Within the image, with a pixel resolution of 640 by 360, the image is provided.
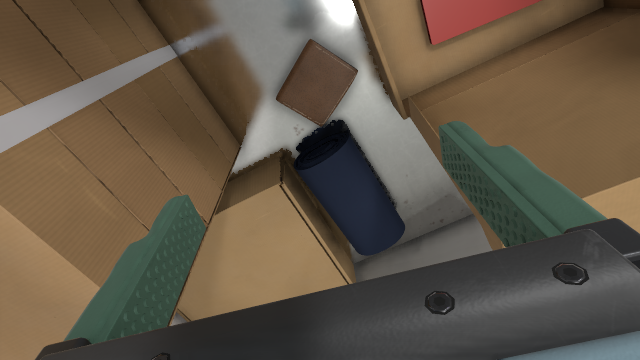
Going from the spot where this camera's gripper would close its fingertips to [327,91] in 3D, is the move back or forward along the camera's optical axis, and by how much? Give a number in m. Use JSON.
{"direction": "forward", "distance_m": 0.409}

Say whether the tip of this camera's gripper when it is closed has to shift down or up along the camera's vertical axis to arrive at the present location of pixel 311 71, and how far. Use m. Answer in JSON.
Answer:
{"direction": "up", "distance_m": 0.171}

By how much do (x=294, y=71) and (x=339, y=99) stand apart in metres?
0.085

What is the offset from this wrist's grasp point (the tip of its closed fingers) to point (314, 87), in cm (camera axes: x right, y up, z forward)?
(-0.6, 14.9, 40.5)

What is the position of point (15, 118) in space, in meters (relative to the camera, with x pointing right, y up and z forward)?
(-0.218, 0.044, 0.247)

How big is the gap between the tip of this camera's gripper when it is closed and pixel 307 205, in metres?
0.490

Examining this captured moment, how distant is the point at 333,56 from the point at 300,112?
103 mm

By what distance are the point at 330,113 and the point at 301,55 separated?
10.3 cm

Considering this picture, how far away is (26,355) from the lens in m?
0.282

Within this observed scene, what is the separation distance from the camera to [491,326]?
0.051 m

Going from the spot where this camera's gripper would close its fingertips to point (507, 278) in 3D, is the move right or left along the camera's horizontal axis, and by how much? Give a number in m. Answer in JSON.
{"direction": "right", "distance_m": 0.033}

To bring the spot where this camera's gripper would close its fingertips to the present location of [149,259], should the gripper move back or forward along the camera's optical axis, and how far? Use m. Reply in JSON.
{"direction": "back", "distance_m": 0.037}

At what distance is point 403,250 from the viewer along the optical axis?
0.736m

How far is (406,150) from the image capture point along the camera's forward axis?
2.093ft

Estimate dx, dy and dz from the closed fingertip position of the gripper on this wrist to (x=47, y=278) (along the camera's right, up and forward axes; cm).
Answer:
(-18.9, -6.9, 9.0)

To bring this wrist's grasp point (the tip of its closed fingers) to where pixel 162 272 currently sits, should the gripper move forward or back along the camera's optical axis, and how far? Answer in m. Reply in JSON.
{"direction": "back", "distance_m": 0.032}

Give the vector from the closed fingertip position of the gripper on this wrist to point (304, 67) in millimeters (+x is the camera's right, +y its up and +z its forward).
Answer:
(-22, 176, 389)

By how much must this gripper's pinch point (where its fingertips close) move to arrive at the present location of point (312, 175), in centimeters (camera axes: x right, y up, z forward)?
(-1.0, 0.7, 41.7)

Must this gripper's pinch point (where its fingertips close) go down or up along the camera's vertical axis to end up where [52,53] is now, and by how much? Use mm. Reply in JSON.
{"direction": "up", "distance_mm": 113}

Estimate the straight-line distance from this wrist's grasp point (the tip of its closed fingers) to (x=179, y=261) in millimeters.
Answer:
63
